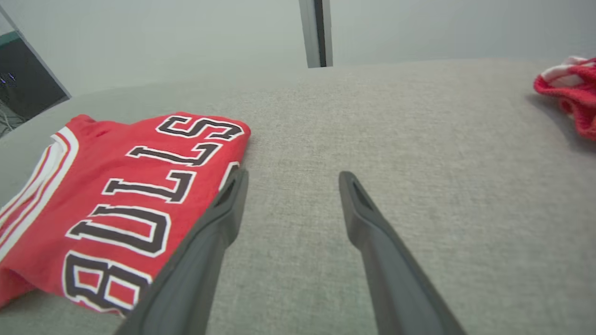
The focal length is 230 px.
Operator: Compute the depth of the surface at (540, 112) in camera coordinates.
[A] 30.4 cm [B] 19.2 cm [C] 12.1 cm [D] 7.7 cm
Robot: [B] 19.2 cm
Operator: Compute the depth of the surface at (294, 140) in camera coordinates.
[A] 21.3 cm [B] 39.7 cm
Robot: [A] 21.3 cm
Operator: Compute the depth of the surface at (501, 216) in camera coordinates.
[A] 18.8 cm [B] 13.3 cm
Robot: [B] 13.3 cm
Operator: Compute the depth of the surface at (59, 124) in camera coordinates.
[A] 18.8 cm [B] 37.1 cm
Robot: [B] 37.1 cm
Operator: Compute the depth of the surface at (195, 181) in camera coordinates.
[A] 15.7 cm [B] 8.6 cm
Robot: [A] 15.7 cm
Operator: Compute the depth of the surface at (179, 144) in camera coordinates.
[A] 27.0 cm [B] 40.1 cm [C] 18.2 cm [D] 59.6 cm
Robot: [C] 18.2 cm
